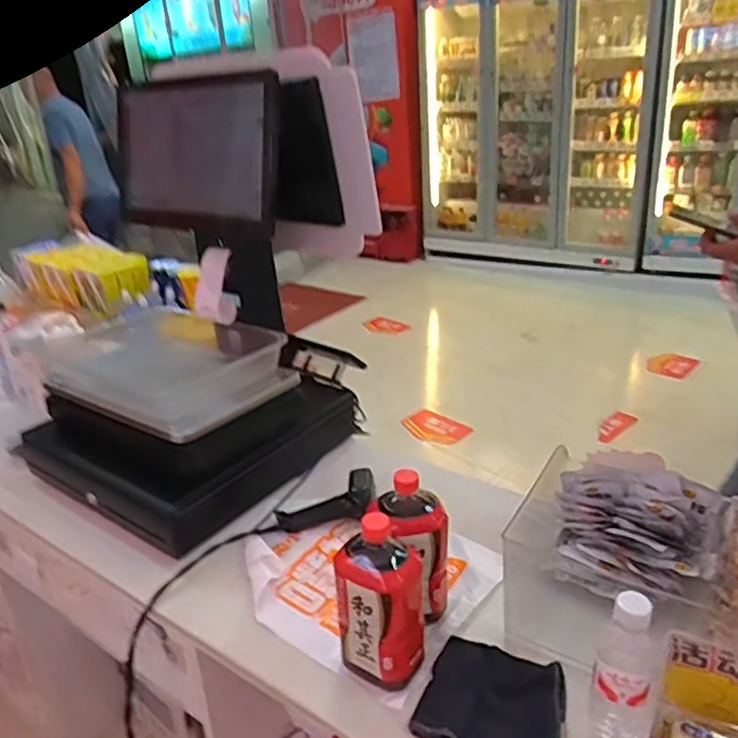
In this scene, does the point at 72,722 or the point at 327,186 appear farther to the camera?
the point at 72,722

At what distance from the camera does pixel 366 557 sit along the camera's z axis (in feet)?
2.190

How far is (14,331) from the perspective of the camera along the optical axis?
127.0 centimetres

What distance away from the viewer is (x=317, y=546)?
90.7cm

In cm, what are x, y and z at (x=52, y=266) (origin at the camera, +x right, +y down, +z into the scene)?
(-77.1, -24.8, 155.1)

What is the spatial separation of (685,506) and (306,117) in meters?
0.785

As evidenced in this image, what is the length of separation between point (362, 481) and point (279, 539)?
0.489ft

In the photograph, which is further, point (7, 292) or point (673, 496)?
point (7, 292)

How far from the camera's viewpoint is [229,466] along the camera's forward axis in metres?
0.958

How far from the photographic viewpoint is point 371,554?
66.8 cm

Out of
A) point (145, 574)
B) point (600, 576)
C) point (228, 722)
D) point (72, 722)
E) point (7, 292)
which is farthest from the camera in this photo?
point (7, 292)

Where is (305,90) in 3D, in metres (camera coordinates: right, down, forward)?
(-0.097, -0.426, 0.975)

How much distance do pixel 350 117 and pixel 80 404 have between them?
2.006ft

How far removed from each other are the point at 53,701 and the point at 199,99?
1190 mm

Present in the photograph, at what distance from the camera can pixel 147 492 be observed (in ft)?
2.979

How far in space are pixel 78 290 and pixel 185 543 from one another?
2.861 ft

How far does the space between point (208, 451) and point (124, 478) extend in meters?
0.135

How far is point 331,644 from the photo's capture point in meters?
0.757

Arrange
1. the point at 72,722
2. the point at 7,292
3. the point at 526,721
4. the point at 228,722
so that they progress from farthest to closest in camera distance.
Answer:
the point at 7,292
the point at 72,722
the point at 228,722
the point at 526,721

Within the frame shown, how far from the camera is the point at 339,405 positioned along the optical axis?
1127 millimetres

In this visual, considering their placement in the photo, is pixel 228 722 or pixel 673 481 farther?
pixel 228 722

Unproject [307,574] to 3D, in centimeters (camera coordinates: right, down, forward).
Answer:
(-8.3, 27.8, 86.4)

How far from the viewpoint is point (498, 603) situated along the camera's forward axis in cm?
77.8
